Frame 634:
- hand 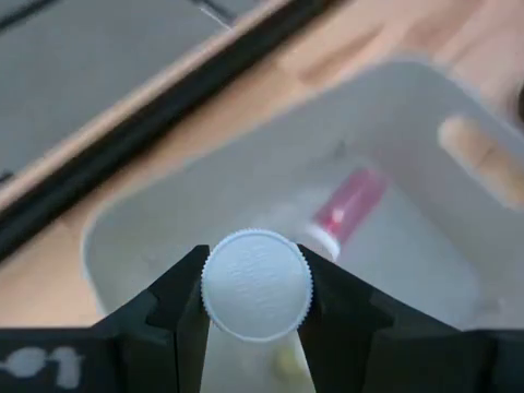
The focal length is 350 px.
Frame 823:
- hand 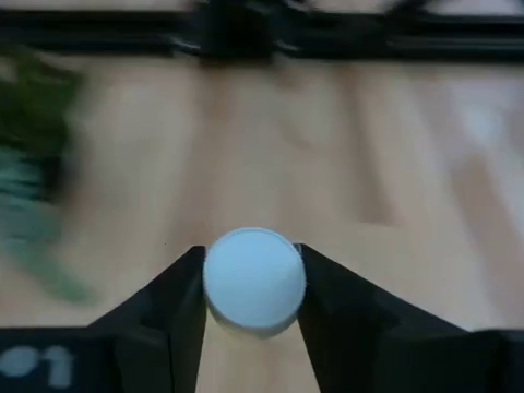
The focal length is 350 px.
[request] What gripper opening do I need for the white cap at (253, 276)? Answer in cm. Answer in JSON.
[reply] {"answer_cm": 2.7}
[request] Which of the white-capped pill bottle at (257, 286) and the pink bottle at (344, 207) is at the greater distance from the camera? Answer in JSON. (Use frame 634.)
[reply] {"answer": "pink bottle"}
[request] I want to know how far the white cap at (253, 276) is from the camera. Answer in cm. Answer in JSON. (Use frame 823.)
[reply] {"answer_cm": 9.1}
